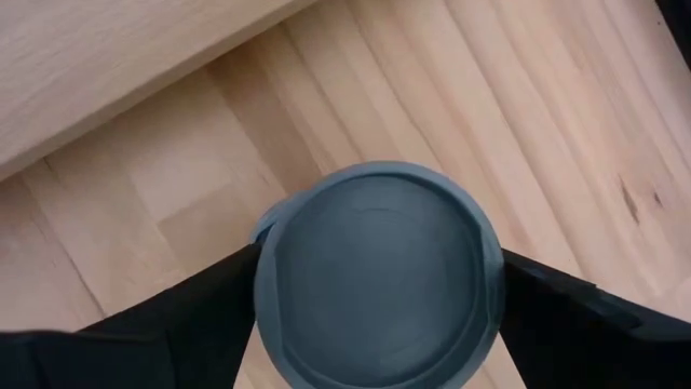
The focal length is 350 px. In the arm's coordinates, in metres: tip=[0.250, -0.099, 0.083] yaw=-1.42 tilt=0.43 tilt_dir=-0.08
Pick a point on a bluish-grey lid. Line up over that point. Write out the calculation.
Bluish-grey lid: pixel (380, 282)
Spot straight below the gripper: (376, 256)
Offset right in the picture ~ -0.002 m
Offset up in the picture ~ -0.006 m
Picture right, in the arm's axes = (cos(yaw), sin(yaw)) = (cos(-1.42), sin(-1.42)) = (0.150, -0.989)
Picture up, in the arm's axes = (-sin(yaw), cos(yaw)) = (0.989, 0.150)
Move = offset right * picture right + offset up * picture up = -0.002 * (0.150, -0.989) + (-0.006) * (0.989, 0.150) = (-0.006, 0.001) m
Target = tip + move = (0.250, -0.099) + (-0.006, 0.001) = (0.244, -0.098) m
Length of the move = sqrt((-0.006)**2 + 0.001**2) = 0.006 m
Lined up already (within 0.02 m)? 0.006 < 0.02, so yes
